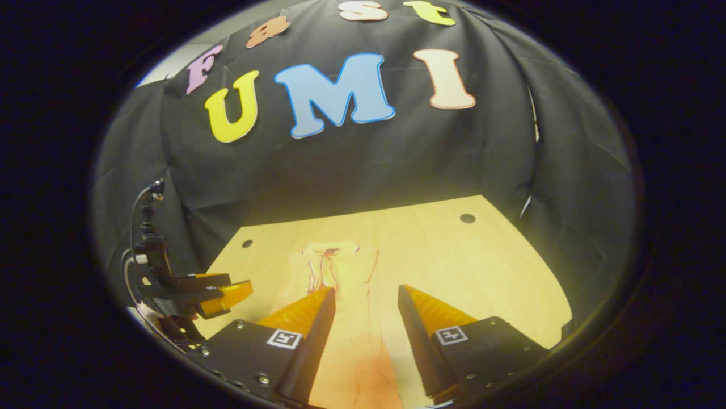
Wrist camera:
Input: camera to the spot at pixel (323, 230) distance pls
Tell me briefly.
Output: About 65.1 cm.
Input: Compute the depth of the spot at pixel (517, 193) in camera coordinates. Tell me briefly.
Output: Depth: 58.0 cm.
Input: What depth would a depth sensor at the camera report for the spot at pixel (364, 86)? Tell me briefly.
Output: Around 46.8 cm.
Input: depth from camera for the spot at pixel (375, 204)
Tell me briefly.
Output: 70.7 cm or so.
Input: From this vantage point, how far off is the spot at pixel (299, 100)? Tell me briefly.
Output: About 48.5 cm from the camera.
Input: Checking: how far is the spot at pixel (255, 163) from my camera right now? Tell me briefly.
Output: Approximately 60.1 cm.
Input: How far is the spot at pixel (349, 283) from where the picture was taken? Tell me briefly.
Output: I'd estimate 39.7 cm.
